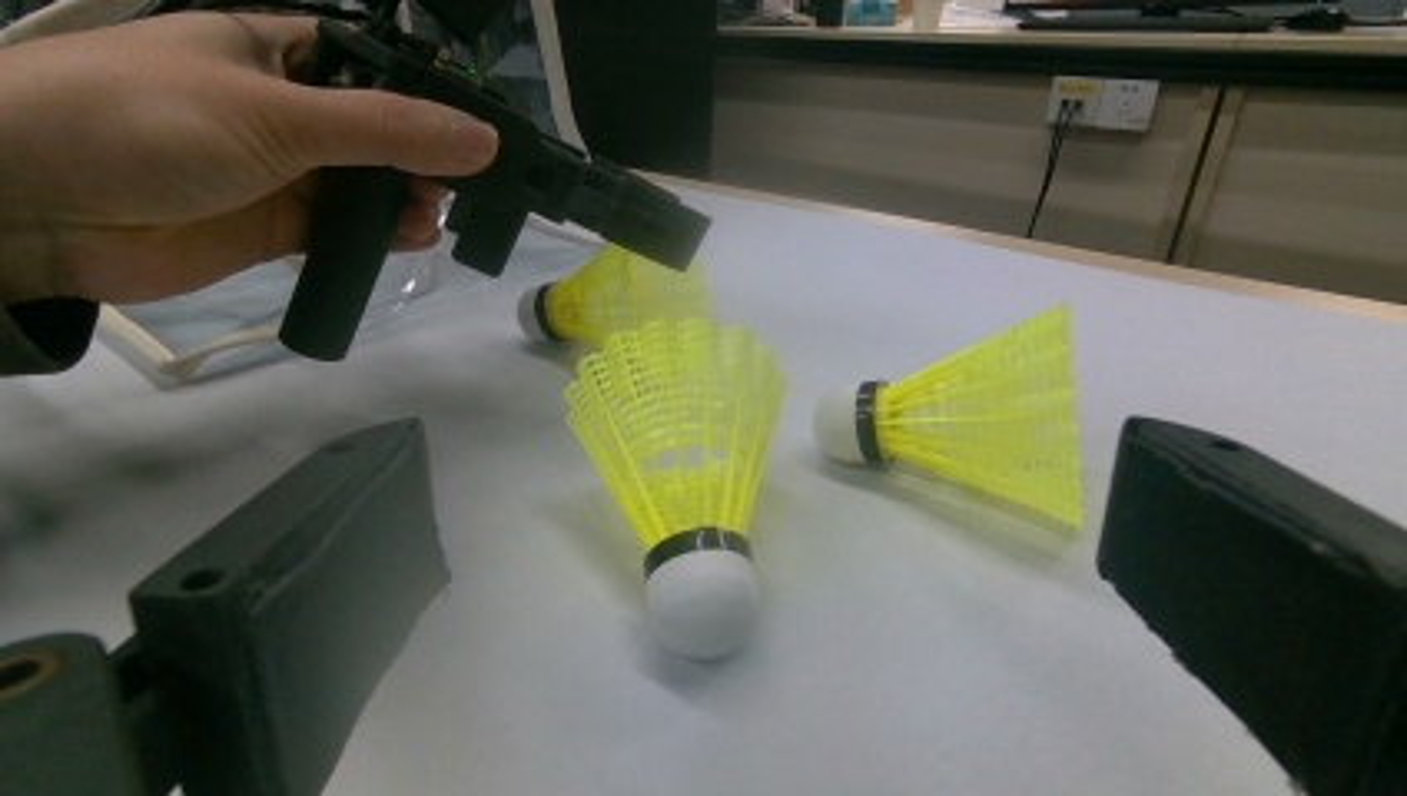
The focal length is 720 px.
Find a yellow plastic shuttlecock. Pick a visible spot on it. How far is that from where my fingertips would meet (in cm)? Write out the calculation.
Where the fingertips would meet: pixel (760, 439), depth ~ 11.2 cm
Yellow plastic shuttlecock: pixel (675, 389), depth ~ 18.9 cm
Ahead = object depth - fingertip depth = 18.9 - 11.2 = 7.7 cm
Right of the fingertips ~ -1.6 cm
Down from the fingertips ~ -0.8 cm
Straight-line distance = sqrt(ahead**2 + right**2 + down**2) = sqrt(7.7**2 + (-1.6)**2 + (-0.8)**2) = 7.9 cm
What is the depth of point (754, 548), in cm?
20.5
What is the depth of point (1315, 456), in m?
0.24
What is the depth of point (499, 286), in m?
0.39
